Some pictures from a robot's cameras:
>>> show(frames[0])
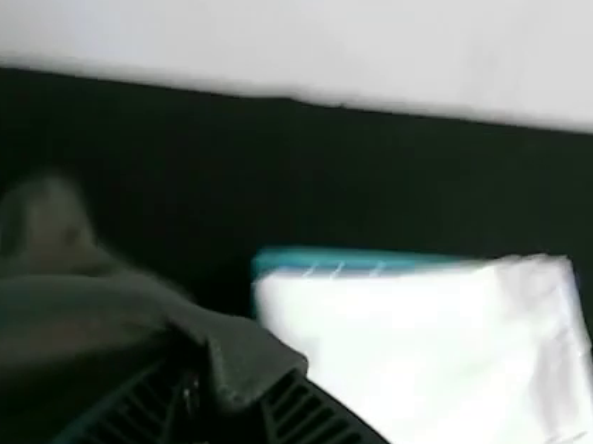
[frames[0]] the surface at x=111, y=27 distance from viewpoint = 490 millimetres
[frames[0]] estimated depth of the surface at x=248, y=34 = 499 millimetres
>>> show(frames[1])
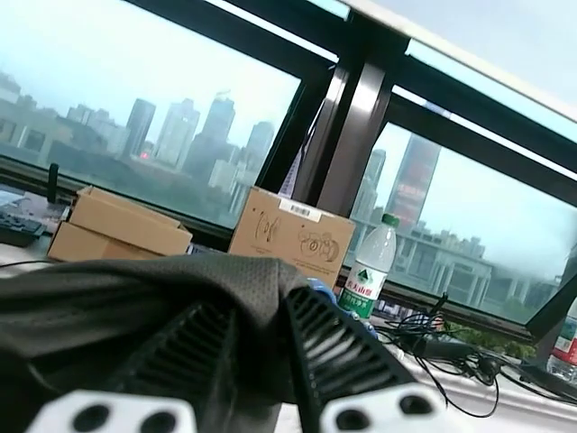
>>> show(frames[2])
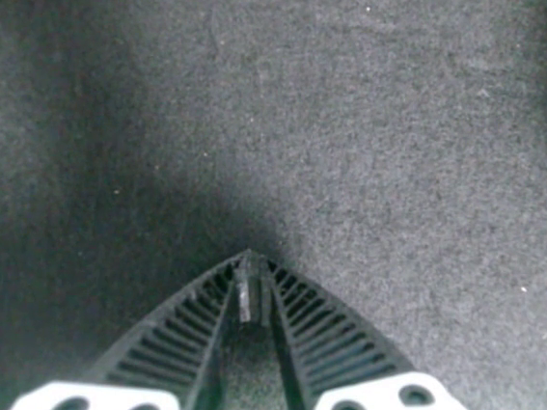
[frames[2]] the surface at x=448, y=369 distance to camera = 132 millimetres
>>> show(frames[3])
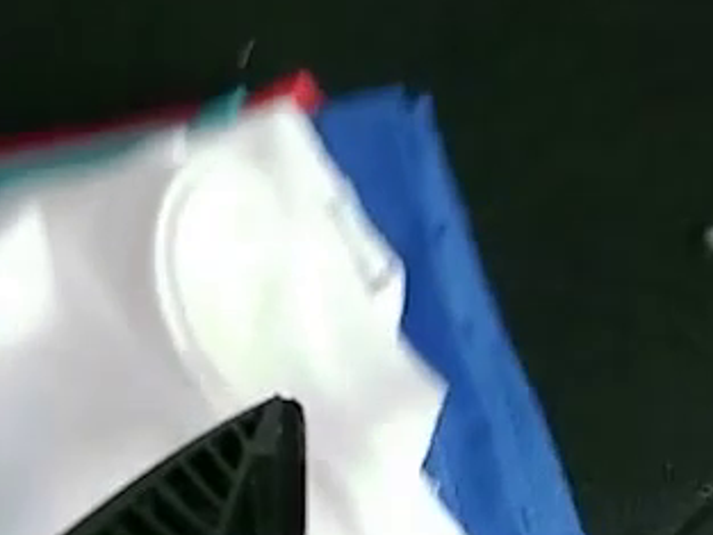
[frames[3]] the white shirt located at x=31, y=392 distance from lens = 183 millimetres
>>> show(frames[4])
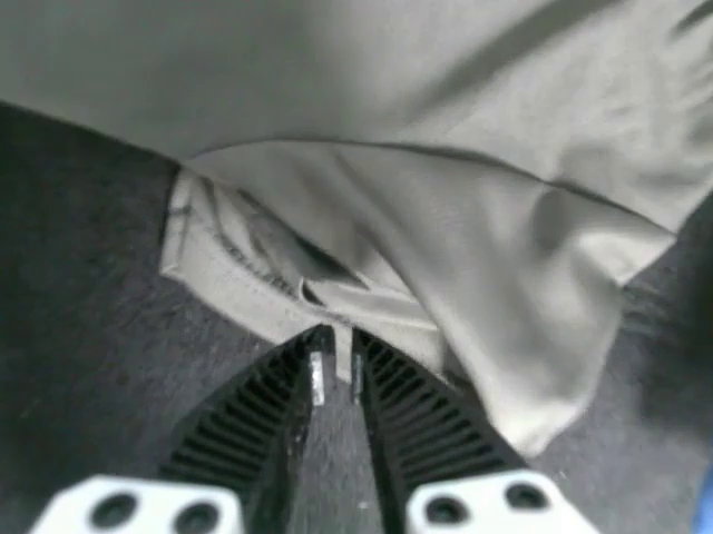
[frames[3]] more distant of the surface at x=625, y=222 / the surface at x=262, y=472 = the surface at x=625, y=222
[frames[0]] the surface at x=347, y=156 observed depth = 491 millimetres
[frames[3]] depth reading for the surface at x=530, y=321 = 261 millimetres
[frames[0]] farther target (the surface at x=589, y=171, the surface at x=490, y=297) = the surface at x=589, y=171
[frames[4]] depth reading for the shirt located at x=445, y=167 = 146 millimetres
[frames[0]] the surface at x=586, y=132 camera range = 554 millimetres
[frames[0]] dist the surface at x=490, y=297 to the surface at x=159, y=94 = 295 millimetres
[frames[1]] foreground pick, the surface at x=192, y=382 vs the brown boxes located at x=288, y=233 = the surface at x=192, y=382
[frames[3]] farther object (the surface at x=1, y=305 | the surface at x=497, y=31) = the surface at x=497, y=31
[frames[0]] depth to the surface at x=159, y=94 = 496 millimetres
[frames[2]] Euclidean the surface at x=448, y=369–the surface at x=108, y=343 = 99 millimetres
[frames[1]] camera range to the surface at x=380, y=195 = 987 millimetres
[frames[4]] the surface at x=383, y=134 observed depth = 148 millimetres
